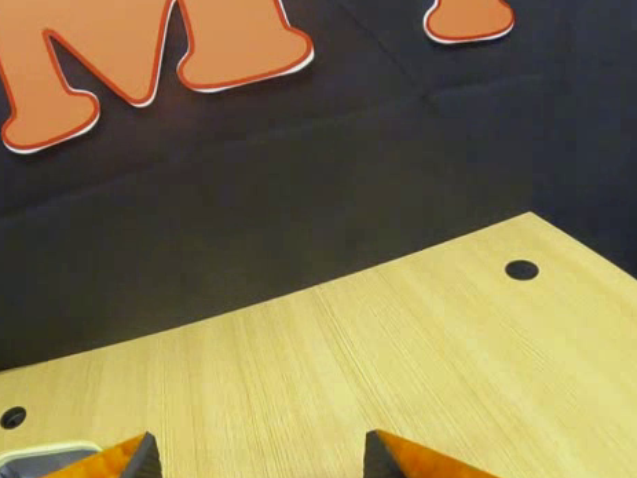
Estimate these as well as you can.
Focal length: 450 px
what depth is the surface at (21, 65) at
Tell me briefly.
That's 34.5 centimeters.
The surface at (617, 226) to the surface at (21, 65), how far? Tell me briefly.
My estimate is 119.0 centimeters.
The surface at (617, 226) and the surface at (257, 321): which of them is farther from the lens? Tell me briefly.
I'd go with the surface at (617, 226).
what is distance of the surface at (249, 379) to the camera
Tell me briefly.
It's roughly 55.3 centimeters from the lens.
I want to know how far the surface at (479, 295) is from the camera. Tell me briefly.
63.6 centimeters, roughly.
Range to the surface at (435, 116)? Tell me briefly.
It's 57.4 centimeters away.
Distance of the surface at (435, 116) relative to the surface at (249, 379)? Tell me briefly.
They're about 47.4 centimeters apart.
